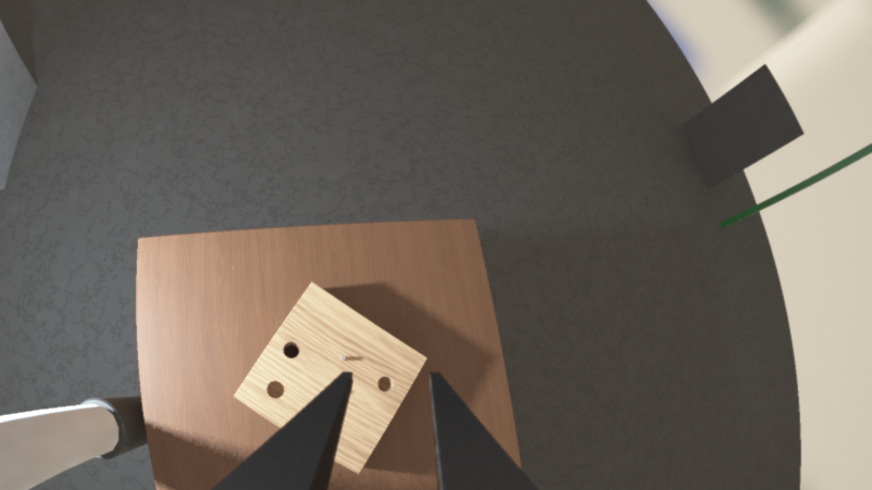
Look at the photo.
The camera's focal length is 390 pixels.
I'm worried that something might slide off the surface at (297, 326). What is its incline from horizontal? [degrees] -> 0°
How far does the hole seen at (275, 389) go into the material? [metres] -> 0.016 m
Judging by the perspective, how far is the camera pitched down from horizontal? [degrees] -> 61°
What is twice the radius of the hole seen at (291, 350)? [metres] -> 0.022 m
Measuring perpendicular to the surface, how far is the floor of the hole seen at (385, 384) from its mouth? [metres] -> 0.021 m
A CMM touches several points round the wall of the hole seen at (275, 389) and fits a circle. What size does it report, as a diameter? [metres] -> 0.023 m
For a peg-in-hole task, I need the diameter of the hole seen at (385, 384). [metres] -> 0.021 m
